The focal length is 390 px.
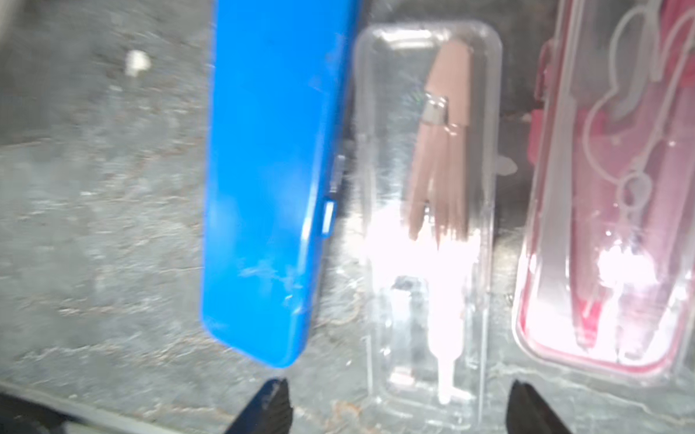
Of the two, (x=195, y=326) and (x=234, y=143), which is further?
(x=195, y=326)

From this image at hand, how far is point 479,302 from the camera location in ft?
0.49

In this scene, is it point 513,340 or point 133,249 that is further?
point 133,249

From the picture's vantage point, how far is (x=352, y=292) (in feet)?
0.58

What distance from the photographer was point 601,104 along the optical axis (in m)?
0.10

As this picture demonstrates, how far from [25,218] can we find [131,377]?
0.10 m

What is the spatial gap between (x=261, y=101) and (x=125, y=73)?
83 millimetres

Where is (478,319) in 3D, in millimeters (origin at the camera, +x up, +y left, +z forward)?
(-37, -52, 153)

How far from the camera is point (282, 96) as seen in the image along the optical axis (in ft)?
0.47

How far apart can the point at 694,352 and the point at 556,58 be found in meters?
0.10

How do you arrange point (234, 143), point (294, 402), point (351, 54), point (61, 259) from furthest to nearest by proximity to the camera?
1. point (61, 259)
2. point (294, 402)
3. point (234, 143)
4. point (351, 54)

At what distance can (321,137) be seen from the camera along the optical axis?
0.463ft

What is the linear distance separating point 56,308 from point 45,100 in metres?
0.12

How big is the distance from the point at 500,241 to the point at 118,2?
18.4 centimetres

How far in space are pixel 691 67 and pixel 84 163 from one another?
25.9 centimetres

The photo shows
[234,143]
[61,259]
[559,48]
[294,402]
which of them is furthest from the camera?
[61,259]

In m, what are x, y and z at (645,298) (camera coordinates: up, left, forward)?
(-0.025, -0.098, 0.117)

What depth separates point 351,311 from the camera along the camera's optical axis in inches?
7.08

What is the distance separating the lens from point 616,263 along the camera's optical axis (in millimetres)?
116

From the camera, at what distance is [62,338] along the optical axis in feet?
0.93

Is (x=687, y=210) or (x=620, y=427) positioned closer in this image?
(x=687, y=210)

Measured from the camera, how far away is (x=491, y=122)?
12.5cm

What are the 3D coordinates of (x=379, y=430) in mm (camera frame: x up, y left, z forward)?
(-93, -17, 195)
